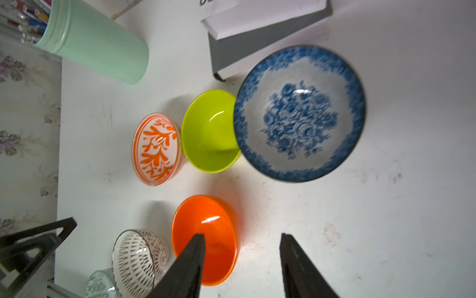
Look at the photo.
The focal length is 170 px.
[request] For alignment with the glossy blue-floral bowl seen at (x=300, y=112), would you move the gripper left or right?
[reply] right
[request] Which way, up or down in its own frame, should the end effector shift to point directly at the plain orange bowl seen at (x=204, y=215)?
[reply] down
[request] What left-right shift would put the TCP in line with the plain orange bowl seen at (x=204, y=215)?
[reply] left by 58 millimeters
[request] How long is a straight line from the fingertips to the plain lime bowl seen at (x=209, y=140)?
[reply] 205 millimeters
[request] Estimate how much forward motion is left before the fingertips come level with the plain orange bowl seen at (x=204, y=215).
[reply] 132 millimeters
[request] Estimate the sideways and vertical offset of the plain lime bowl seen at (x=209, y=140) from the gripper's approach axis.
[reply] left by 53 millimeters, then down by 27 millimeters
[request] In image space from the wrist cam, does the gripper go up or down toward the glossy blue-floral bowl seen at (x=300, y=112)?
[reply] up
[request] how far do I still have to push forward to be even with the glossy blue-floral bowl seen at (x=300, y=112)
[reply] 130 millimeters
